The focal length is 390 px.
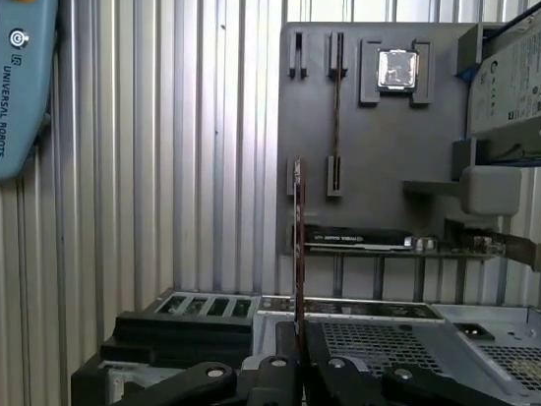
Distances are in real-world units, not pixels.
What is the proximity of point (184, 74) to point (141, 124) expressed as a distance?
0.207 feet

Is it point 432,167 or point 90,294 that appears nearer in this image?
point 432,167

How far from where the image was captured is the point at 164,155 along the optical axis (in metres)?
0.37

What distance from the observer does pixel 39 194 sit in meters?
0.38

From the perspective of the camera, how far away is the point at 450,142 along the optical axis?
0.35m

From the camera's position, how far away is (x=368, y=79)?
34.7 cm

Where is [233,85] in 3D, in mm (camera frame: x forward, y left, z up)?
(368, 35, 110)

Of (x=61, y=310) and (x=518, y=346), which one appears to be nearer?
(x=518, y=346)

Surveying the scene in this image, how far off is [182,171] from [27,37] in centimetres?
17.1

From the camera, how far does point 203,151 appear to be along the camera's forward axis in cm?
37.2

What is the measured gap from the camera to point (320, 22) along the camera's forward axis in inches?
14.01

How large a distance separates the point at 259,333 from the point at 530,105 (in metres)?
0.25

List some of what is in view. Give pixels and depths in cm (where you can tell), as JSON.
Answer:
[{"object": "teach pendant", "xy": [0, 73], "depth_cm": 33.7}, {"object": "ram", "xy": [299, 251]}]

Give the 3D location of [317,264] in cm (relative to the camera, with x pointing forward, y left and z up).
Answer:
(37.5, -4.5, -6.0)

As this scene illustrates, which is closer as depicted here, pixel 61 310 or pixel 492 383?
pixel 492 383

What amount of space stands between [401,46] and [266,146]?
0.15m

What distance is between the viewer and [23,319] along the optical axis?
1.281ft

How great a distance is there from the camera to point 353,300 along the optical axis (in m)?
0.37
